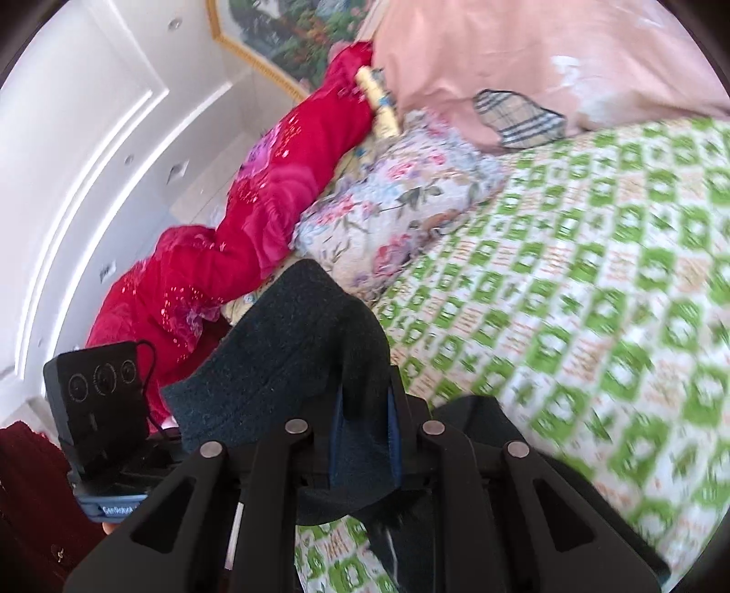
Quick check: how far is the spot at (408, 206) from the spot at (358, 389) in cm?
41 cm
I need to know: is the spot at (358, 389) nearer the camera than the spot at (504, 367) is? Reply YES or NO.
YES
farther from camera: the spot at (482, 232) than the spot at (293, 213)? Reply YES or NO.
NO
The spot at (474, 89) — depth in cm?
32 cm
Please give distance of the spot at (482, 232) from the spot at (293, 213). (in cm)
33 cm
